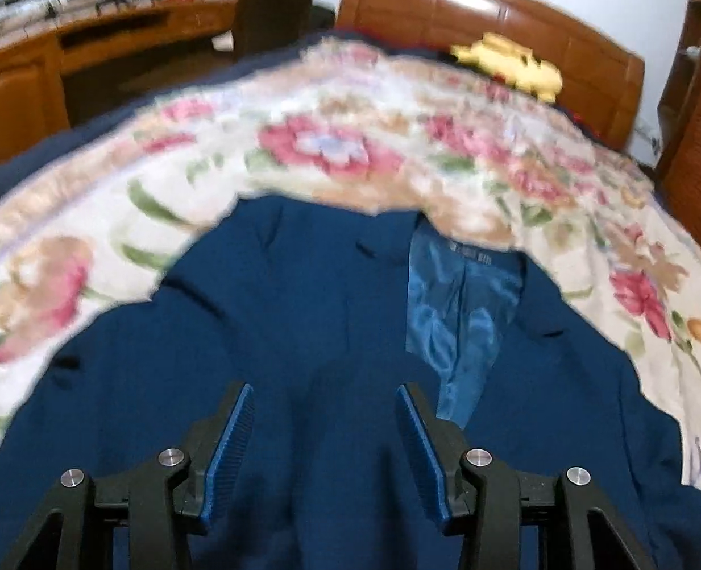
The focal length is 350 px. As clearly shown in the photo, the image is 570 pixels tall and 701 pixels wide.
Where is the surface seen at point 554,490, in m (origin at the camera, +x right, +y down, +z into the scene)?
(0.051, 0.049, 0.065)

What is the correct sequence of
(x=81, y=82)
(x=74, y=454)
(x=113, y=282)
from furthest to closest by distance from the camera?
(x=81, y=82), (x=113, y=282), (x=74, y=454)

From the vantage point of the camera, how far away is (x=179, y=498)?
59 millimetres

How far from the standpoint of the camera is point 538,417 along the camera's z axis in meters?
0.23

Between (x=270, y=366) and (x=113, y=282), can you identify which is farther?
(x=113, y=282)

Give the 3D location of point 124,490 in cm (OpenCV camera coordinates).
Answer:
(-5.0, 4.6, 5.8)

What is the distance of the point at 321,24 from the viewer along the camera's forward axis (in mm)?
1242

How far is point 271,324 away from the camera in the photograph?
0.793ft

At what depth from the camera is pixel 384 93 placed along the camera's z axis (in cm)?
79.5

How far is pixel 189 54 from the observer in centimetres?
113.7

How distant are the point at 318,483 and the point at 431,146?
22.32 inches

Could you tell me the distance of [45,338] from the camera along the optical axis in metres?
0.20

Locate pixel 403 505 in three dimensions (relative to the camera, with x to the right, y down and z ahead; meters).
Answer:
(0.029, 0.110, 0.152)

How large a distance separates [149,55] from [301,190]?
1.17m

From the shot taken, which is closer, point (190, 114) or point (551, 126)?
point (190, 114)

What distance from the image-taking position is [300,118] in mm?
559

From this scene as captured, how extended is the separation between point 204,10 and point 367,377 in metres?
1.58

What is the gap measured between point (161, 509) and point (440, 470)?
61 mm

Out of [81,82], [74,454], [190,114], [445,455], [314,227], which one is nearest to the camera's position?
[445,455]

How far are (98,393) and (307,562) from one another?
165mm

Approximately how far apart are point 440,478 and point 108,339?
0.741 feet

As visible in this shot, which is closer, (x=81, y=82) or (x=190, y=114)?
(x=190, y=114)

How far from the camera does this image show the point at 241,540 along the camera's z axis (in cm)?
13.4
